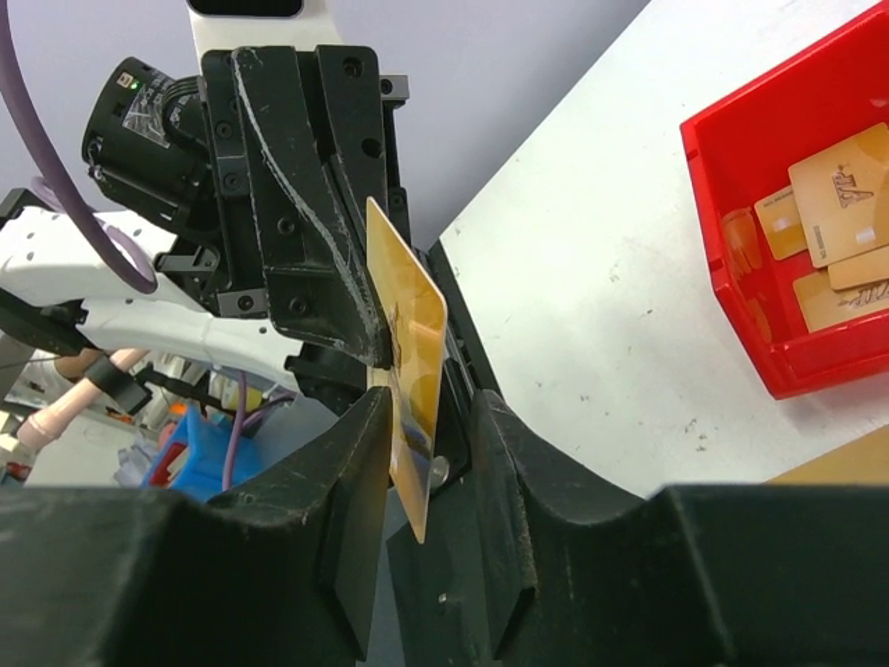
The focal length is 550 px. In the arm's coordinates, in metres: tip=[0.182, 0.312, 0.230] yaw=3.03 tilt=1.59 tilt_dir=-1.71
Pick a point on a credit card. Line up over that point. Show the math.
Credit card: pixel (410, 366)
Where the gripper would land: (430, 400)
Gap right in the picture ≈ 0.006 m (as if seen from straight overhead; perspective puts the point's pixel left of the landing spot)
Gap up in the picture ≈ 0.002 m
Picture right, in the arm's axes = (cos(yaw), sin(yaw)) = (cos(3.03), sin(3.03)) = (-0.994, 0.111)
Picture up, in the arm's axes = (-sin(yaw), cos(yaw)) = (-0.111, -0.994)
Move = gap right · picture right + gap up · picture up = 0.006 · (-0.994, 0.111) + 0.002 · (-0.111, -0.994) = (-0.006, -0.001) m
Goal = tip + move = (0.182, 0.312) + (-0.006, -0.001) = (0.176, 0.311) m
Distance to move = √((-0.006)² + (-0.001)²) = 0.006 m
Lined up before moving (within 0.02 m)? 0.006 < 0.02, so yes
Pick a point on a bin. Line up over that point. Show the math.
Bin: pixel (820, 368)
Where the gripper would land: (430, 400)
Gap right in the picture ≈ 0.065 m
Gap up in the picture ≈ 0.079 m
Picture right, in the arm's axes = (cos(yaw), sin(yaw)) = (cos(3.03), sin(3.03)) = (-0.994, 0.111)
Picture up, in the arm's axes = (-sin(yaw), cos(yaw)) = (-0.111, -0.994)
Move = gap right · picture right + gap up · picture up = 0.065 · (-0.994, 0.111) + 0.079 · (-0.111, -0.994) = (-0.073, -0.071) m
Goal = tip + move = (0.182, 0.312) + (-0.073, -0.071) = (0.109, 0.241) m
Distance to move = √((-0.073)² + (-0.071)²) = 0.102 m
Lined up before moving (within 0.02 m)? 0.102 ≥ 0.02, so no
